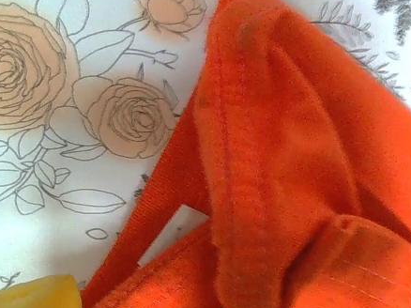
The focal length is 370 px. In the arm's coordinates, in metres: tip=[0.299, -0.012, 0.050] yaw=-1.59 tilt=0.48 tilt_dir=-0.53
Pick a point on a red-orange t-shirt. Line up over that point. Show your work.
Red-orange t-shirt: pixel (264, 165)
Going straight down, the gripper lands at: (239, 280)
Gap right in the picture ≈ 0.008 m
Gap up in the picture ≈ 0.031 m
Picture right, in the arm's axes = (cos(yaw), sin(yaw)) = (cos(-1.59), sin(-1.59)) = (-0.019, -1.000)
Picture up, in the arm's axes = (-sin(yaw), cos(yaw)) = (1.000, -0.019)
Move = gap right · picture right + gap up · picture up = 0.008 · (-0.019, -1.000) + 0.031 · (1.000, -0.019) = (0.031, -0.009) m
Target = tip + move = (0.299, -0.012) + (0.031, -0.009) = (0.330, -0.021) m
Length of the move = √(0.031² + (-0.009)²) = 0.032 m
Lined up to begin with (within 0.02 m)? 0.032 ≥ 0.02, so no
